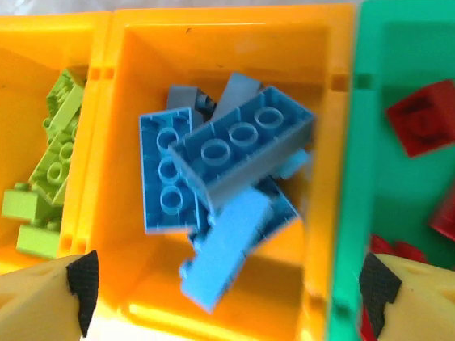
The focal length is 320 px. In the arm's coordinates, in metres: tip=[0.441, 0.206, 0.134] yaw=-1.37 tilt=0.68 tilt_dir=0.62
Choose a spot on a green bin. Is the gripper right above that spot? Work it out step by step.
Green bin: pixel (421, 12)
Spot straight below the gripper: (277, 237)
Gap right in the image ≈ 0.068 m
Gap up in the image ≈ 0.092 m
Image right, in the arm's axes = (cos(yaw), sin(yaw)) = (cos(-1.37), sin(-1.37)) = (0.199, -0.980)
Image up, in the arm's axes = (-sin(yaw), cos(yaw)) = (0.980, 0.199)
Move = gap right · image right + gap up · image up = 0.068 · (0.199, -0.980) + 0.092 · (0.980, 0.199) = (0.104, -0.048) m
New position = tip + move = (0.441, 0.206) + (0.104, -0.048) = (0.545, 0.158) m
Length of the move = √(0.104² + (-0.048)²) = 0.115 m
Lined up (within 0.02 m)? 0.115 ≥ 0.02, so no
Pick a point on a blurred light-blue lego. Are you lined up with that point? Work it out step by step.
Blurred light-blue lego: pixel (229, 250)
Spot straight below the gripper: (277, 237)
Gap right in the image ≈ -0.018 m
Gap up in the image ≈ -0.003 m
Image right, in the arm's axes = (cos(yaw), sin(yaw)) = (cos(-1.37), sin(-1.37)) = (0.199, -0.980)
Image up, in the arm's axes = (-sin(yaw), cos(yaw)) = (0.980, 0.199)
Move = gap right · image right + gap up · image up = -0.018 · (0.199, -0.980) + (-0.003) · (0.980, 0.199) = (-0.007, 0.017) m
New position = tip + move = (0.441, 0.206) + (-0.007, 0.017) = (0.434, 0.223) m
Length of the move = √((-0.007)² + 0.017²) = 0.018 m
Lined up (within 0.02 m)? 0.018 < 0.02, so yes
